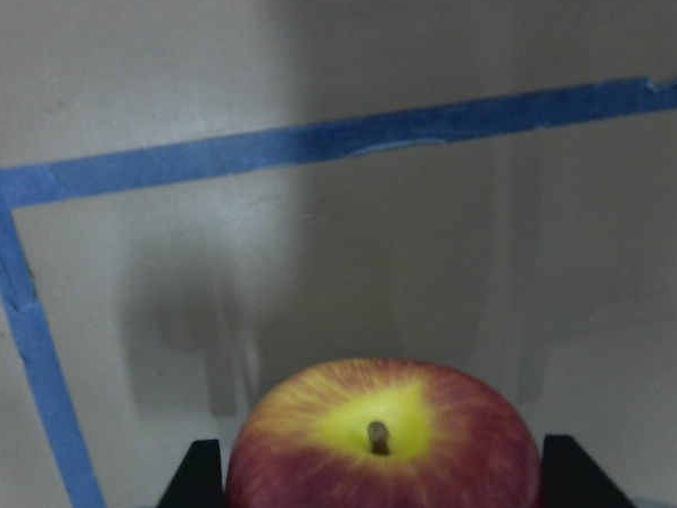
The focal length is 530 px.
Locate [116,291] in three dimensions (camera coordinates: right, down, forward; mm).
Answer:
(-60, 10, 142)

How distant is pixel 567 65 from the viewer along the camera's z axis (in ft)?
0.451

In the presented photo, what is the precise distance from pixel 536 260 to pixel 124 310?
0.117 m

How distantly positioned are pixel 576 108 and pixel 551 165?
16 mm

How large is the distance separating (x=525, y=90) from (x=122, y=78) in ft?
0.332

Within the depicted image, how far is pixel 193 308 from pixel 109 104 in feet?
0.185

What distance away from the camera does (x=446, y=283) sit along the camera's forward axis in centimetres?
15.2

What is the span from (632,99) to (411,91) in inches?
2.39

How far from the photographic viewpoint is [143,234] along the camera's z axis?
138mm

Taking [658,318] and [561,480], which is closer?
[561,480]

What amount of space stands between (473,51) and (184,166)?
0.258ft

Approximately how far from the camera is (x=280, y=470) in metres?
0.118

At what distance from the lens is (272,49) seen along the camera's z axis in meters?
0.129

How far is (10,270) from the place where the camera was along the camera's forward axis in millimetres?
137

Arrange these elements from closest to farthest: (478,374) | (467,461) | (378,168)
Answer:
(467,461), (378,168), (478,374)

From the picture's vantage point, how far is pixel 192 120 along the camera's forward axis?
13.1 centimetres

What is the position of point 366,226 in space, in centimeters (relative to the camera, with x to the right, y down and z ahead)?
(0.8, -0.8, 14.4)

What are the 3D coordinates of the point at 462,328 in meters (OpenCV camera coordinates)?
(0.037, 0.022, 0.157)

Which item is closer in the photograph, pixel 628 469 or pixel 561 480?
pixel 561 480

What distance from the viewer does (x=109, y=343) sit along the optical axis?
14.6 cm

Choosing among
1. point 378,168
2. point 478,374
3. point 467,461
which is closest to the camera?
point 467,461

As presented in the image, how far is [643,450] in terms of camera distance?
0.178 metres
